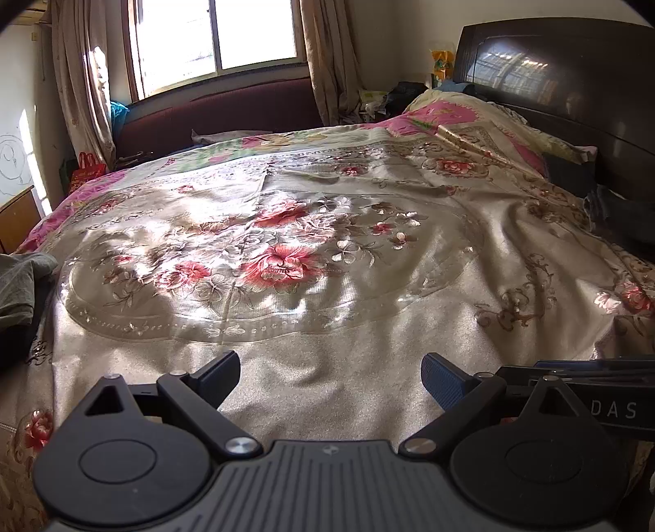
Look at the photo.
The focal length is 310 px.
[INFO] camera range to pixel (455, 490): 5 cm.
[INFO] larger camera distance pixel (164, 77) or pixel (221, 313): Pixel (164, 77).
[INFO] range to pixel (365, 301): 31 cm.
[INFO] closer to viewer pixel (270, 278) vs pixel (88, 149): Pixel (270, 278).
